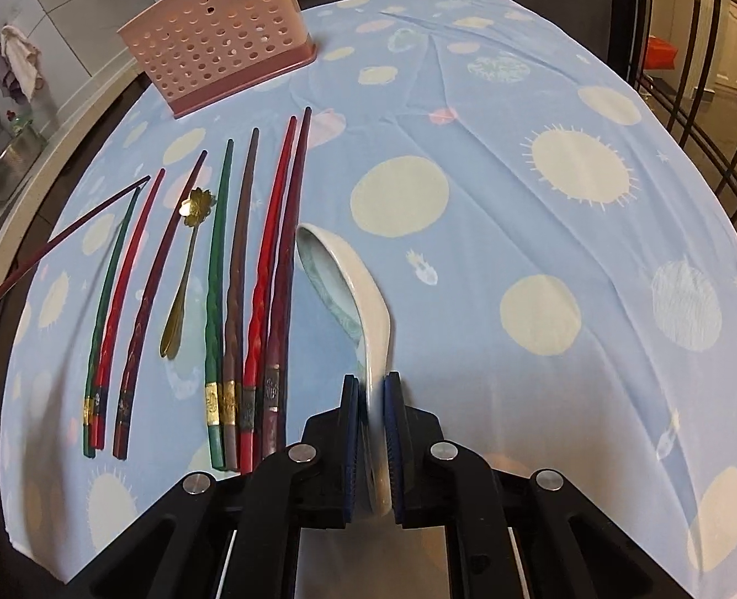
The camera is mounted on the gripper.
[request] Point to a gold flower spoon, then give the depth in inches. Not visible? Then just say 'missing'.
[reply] [187, 268], 7 in
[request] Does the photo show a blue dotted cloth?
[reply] Yes.
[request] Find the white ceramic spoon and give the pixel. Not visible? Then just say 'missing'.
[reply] [353, 296]
